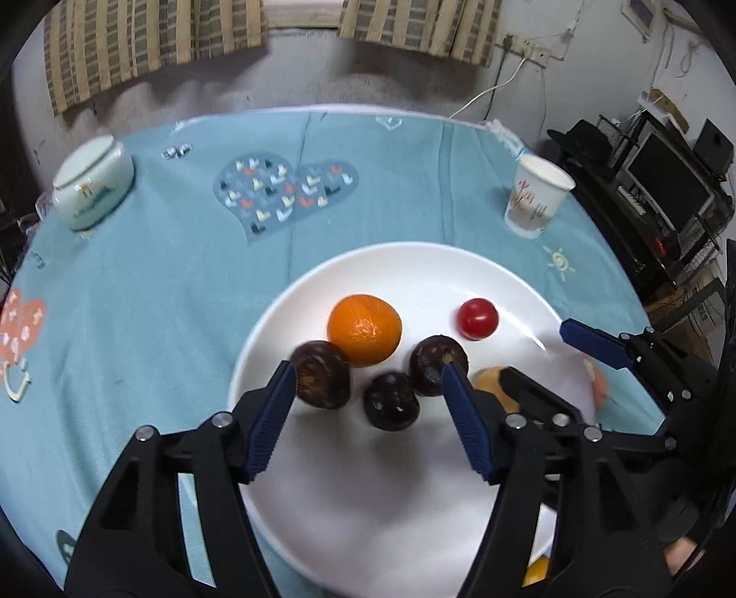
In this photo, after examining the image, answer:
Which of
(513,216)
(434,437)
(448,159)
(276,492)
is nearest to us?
(276,492)

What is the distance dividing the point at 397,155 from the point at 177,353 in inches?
13.34

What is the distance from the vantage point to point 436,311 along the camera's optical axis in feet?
0.70

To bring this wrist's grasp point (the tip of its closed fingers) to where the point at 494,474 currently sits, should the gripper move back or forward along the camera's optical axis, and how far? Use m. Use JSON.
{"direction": "back", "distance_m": 0.072}

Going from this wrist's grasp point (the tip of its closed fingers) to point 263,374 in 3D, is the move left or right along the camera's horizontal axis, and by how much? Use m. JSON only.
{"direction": "left", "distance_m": 0.062}

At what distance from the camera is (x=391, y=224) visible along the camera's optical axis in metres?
0.27

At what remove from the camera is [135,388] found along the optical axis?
15.0cm

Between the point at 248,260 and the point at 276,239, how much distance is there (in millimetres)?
34

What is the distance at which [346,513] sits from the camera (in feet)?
0.43

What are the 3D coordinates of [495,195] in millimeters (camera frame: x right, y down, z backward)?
(169, -128, -335)

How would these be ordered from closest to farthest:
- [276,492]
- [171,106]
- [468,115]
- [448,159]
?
1. [276,492]
2. [448,159]
3. [171,106]
4. [468,115]

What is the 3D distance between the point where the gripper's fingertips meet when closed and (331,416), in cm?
6.0

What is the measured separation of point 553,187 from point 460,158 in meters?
0.17

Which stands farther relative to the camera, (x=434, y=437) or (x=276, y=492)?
(x=434, y=437)

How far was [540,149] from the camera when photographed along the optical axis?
975mm

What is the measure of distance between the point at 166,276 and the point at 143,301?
3.2 centimetres

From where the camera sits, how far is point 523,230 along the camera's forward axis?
0.29m

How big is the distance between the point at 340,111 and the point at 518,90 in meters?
0.85

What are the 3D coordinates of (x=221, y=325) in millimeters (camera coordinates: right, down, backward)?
(-110, 26, -192)

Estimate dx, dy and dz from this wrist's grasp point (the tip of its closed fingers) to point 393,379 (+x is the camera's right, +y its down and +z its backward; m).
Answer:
(0.015, 0.016, -0.029)

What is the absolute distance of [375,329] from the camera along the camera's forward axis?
6.45 inches

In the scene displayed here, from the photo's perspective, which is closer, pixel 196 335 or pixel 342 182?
pixel 196 335

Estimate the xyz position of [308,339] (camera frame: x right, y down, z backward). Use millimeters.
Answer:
(-38, 31, -179)

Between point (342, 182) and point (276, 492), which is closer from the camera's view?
point (276, 492)

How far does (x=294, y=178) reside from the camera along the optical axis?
0.977 feet

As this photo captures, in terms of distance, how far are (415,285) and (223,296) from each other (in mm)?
152

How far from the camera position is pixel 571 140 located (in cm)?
77.1
